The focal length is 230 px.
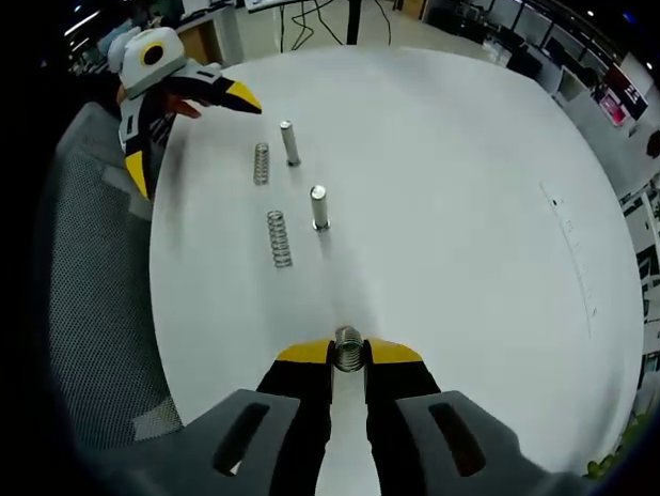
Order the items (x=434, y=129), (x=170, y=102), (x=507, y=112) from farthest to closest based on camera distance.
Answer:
(x=507, y=112) > (x=434, y=129) > (x=170, y=102)

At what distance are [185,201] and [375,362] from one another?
0.262m

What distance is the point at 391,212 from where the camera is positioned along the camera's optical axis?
22.0cm

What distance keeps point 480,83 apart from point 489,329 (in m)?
0.526

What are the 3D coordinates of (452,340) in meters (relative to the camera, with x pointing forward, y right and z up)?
(0.177, 0.113, -0.088)

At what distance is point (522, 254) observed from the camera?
0.203m

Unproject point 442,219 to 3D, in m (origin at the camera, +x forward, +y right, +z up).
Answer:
(0.218, 0.119, 0.030)

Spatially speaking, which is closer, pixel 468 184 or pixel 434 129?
pixel 468 184

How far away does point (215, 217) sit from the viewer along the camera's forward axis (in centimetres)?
22.1

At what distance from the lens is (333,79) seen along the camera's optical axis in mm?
305

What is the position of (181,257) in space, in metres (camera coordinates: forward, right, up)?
(0.207, -0.161, -0.011)

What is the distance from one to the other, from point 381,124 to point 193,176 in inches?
10.02

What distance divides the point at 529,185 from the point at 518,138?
12.3cm

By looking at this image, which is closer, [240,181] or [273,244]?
[273,244]

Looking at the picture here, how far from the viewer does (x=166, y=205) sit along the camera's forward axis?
0.229m

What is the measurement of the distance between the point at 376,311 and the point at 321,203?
0.336ft

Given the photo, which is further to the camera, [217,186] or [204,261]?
[217,186]

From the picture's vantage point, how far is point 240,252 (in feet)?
0.683

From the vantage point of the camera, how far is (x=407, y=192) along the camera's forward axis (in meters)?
0.228

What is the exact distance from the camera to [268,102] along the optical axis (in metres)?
0.285

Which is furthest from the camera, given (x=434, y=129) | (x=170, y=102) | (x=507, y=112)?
(x=507, y=112)

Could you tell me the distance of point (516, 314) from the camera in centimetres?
18.1

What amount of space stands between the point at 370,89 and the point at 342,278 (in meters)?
0.301
